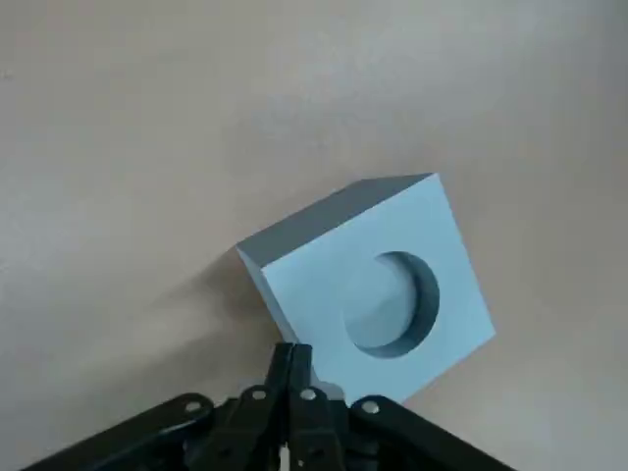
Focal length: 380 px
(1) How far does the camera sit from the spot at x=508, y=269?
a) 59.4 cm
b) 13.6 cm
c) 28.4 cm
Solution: c
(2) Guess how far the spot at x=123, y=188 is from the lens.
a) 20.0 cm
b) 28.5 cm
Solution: a
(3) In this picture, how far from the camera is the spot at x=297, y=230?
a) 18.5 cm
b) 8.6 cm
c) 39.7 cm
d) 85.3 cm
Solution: a
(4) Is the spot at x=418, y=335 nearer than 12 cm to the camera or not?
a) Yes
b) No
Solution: b
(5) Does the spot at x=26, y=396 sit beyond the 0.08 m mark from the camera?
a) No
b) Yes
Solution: b
